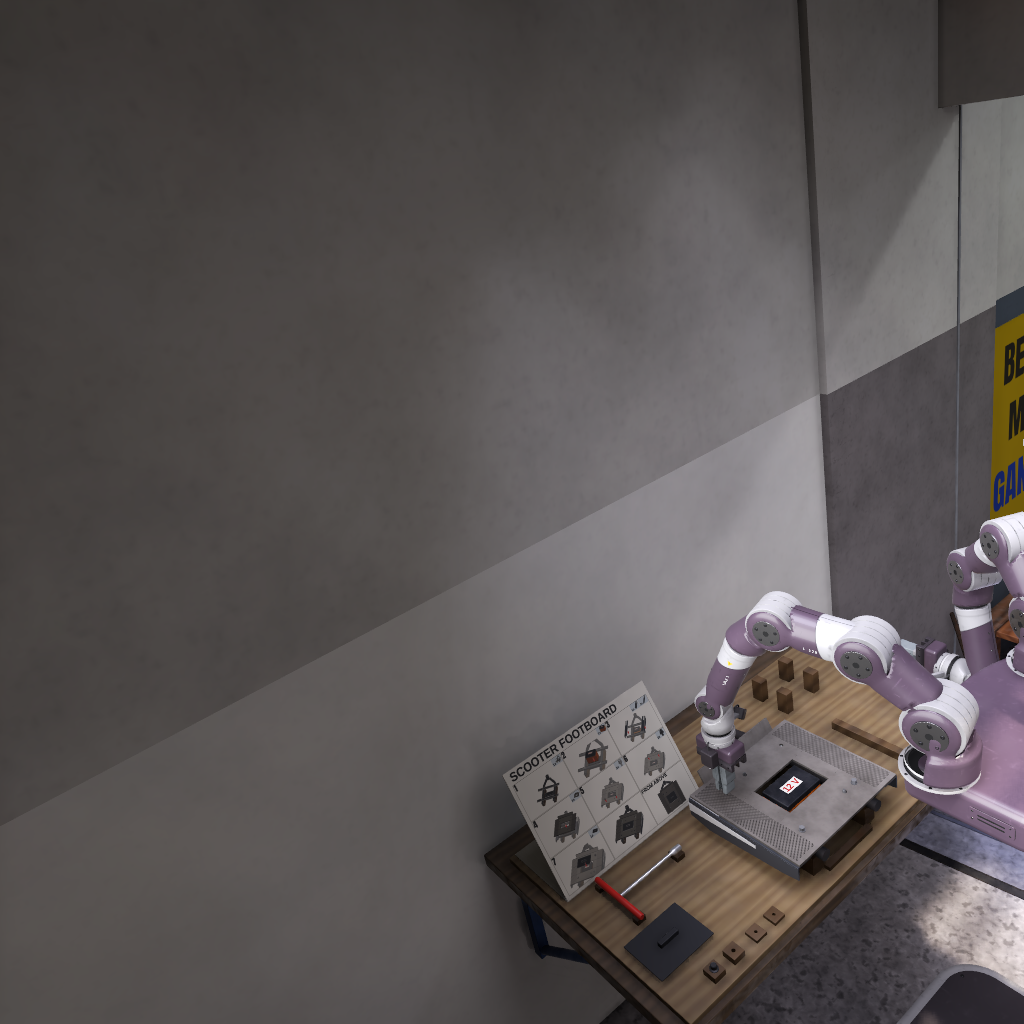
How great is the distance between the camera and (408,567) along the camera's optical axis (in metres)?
1.728

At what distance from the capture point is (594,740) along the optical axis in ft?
6.408

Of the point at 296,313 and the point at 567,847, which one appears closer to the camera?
the point at 296,313

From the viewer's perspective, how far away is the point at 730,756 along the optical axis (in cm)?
176.2

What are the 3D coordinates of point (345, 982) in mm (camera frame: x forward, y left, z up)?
(1870, 363, -1024)

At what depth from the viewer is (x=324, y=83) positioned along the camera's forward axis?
1.420 metres

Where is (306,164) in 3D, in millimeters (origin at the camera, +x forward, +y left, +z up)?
(1432, 343, 579)

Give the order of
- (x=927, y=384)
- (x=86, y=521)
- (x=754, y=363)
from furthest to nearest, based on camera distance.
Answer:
(x=927, y=384) > (x=754, y=363) > (x=86, y=521)

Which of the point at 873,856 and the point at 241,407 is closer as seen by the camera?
the point at 241,407

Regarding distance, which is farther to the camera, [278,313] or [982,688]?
[982,688]

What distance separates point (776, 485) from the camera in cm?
238.5

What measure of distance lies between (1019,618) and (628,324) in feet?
3.233

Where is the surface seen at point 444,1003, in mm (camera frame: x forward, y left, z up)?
(2065, 162, -1182)

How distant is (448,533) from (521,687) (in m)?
0.448

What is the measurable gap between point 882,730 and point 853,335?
1.070m

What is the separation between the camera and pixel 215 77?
132.1cm

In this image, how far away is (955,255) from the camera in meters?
2.616

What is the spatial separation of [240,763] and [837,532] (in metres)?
1.815

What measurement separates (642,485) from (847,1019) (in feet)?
5.168

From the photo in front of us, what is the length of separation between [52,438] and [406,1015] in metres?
1.530

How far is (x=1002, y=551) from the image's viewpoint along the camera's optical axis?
1646 mm

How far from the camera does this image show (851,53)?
6.999 ft

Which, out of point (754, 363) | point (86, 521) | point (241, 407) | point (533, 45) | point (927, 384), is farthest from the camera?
point (927, 384)
